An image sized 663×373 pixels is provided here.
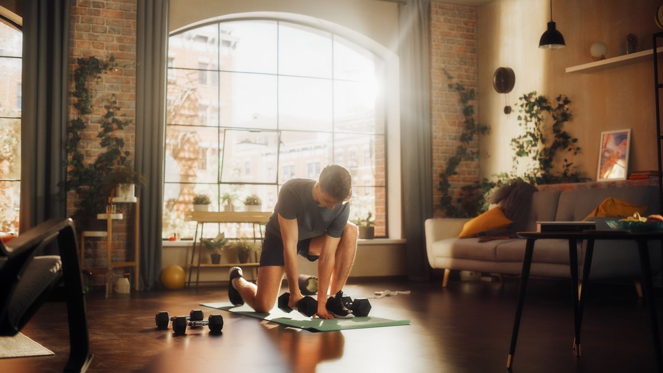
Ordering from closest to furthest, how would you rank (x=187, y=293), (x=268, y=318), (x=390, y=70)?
(x=268, y=318), (x=187, y=293), (x=390, y=70)

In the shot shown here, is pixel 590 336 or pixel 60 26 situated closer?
pixel 590 336

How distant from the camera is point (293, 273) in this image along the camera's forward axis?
3646 mm

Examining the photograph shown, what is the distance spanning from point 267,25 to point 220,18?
2.46 ft

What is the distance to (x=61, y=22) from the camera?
629 cm

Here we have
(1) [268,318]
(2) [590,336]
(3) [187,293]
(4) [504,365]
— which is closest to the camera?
(4) [504,365]

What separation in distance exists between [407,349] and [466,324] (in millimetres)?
940

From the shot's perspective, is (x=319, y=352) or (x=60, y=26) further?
(x=60, y=26)

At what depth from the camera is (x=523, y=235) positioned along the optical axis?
101 inches

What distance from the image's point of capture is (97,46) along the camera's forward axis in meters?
6.46

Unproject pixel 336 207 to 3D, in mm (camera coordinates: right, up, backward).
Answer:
(32, -122, -3771)

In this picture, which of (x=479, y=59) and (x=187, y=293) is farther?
(x=479, y=59)

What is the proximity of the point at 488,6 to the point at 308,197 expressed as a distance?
17.1 ft

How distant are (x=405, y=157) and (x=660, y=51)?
2.96 meters

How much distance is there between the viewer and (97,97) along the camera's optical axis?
646 centimetres

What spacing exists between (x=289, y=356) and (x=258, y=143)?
16.3 feet

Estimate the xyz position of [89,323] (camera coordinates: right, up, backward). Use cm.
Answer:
(-146, -83, -391)

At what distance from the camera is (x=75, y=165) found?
6.27 meters

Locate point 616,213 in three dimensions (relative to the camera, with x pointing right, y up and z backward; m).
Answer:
(2.20, -0.21, -4.99)

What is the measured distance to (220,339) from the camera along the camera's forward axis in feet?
10.8

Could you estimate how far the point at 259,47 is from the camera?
7.83 meters

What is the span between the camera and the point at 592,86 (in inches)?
253

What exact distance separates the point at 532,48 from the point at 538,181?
1.50m
